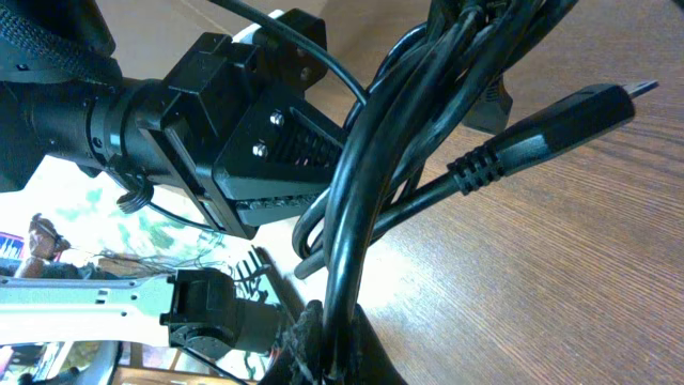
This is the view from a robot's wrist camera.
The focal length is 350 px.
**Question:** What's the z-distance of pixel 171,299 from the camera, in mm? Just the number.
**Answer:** 370

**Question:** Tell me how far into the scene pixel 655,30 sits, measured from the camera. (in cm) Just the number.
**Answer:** 28.3

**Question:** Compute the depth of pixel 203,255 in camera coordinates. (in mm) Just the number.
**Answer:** 2682

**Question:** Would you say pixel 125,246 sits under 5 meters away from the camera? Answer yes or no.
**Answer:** Yes.

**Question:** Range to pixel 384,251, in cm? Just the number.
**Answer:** 41.2

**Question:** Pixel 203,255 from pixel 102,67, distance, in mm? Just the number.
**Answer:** 2727

